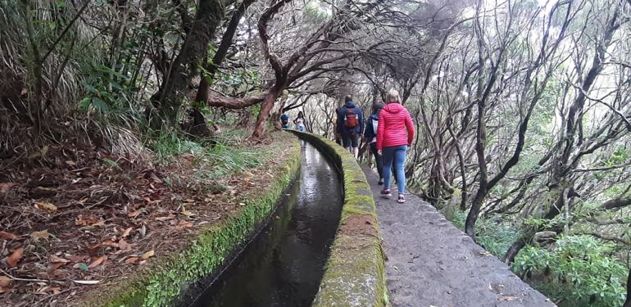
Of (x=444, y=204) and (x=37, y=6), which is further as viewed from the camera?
(x=444, y=204)

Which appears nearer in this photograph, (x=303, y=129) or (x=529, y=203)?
(x=529, y=203)

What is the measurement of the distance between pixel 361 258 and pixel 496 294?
4.03 ft

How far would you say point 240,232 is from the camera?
370 cm

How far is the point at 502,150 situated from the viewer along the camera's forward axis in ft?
37.1

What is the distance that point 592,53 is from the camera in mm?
6455

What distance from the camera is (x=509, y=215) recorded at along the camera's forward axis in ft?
29.0

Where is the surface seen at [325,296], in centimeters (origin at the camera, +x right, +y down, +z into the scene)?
(5, 88, 208)

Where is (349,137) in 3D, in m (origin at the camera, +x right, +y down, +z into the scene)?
(0.98, -0.48, 10.00)

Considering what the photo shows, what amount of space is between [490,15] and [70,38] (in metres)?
7.04

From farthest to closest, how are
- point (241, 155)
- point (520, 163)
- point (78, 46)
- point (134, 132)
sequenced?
point (520, 163), point (241, 155), point (134, 132), point (78, 46)

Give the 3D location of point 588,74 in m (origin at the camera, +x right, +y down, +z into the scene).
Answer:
(4.77, -1.41, 6.15)

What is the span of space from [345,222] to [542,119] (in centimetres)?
882

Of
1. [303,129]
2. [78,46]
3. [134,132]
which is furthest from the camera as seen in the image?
[303,129]

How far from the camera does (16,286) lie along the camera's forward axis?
191 centimetres

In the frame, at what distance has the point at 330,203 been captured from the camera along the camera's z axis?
5871mm

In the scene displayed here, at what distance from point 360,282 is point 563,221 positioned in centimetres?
535

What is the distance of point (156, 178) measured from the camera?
3777 millimetres

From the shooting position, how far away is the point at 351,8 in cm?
802

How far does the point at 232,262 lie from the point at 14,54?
315 cm

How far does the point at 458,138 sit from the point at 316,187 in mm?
4117

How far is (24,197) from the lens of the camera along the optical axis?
2.79 m

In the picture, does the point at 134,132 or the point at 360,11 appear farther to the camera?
the point at 360,11
